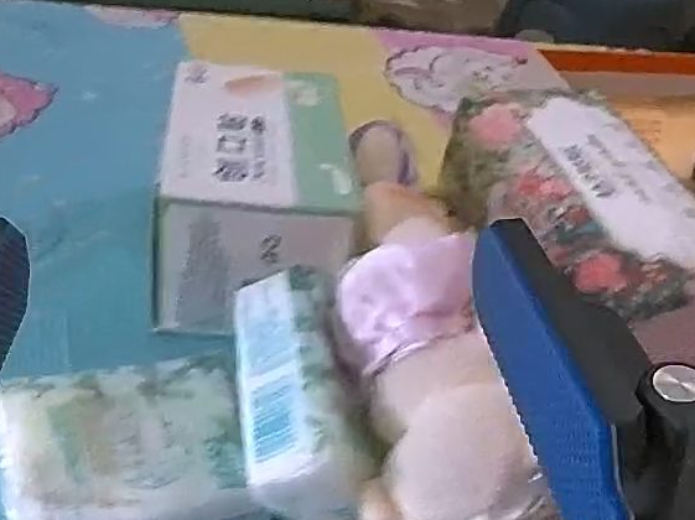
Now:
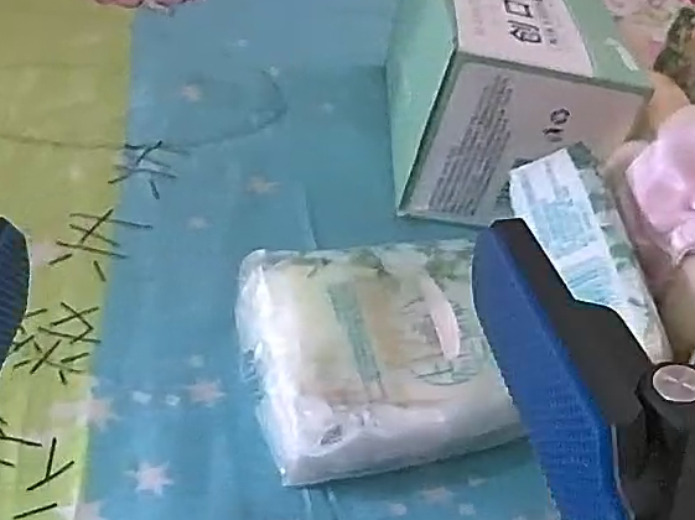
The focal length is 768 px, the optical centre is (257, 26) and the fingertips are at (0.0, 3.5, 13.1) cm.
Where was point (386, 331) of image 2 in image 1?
[97, 443]
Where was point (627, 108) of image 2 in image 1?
[338, 230]
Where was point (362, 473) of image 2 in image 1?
out of view
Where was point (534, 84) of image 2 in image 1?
[238, 218]
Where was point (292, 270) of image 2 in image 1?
[22, 394]
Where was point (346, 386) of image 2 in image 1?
[58, 489]
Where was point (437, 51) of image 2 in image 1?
[157, 193]
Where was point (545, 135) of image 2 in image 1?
[262, 259]
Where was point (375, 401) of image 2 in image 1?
[83, 502]
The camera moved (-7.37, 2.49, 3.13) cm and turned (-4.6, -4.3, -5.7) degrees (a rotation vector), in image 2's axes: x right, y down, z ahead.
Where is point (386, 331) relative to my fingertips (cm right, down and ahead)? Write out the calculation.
Same point in image 1: (97, 443)
Lens distortion: too large to triangulate
Depth by eye ≈ 17.2 cm
Right of the camera ≈ 3.1 cm
Down from the camera ≈ 7.3 cm
From the fingertips = (right, down, depth) − fingertips = (3.1, 7.3, 17.2) − (0.0, 3.5, 13.1) = (3.1, 3.8, 4.1) cm
Would closing now pinch that exact spot? no
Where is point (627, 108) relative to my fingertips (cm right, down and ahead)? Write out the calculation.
Same point in image 1: (338, 230)
Lens distortion: too large to triangulate
Depth by eye ≈ 21.2 cm
Right of the camera ≈ 11.2 cm
Down from the camera ≈ 2.5 cm
From the fingertips = (right, down, depth) − fingertips = (11.2, 2.5, 21.2) − (0.0, 3.5, 13.1) = (11.2, -1.0, 8.1) cm
Would closing now pinch that exact spot? no
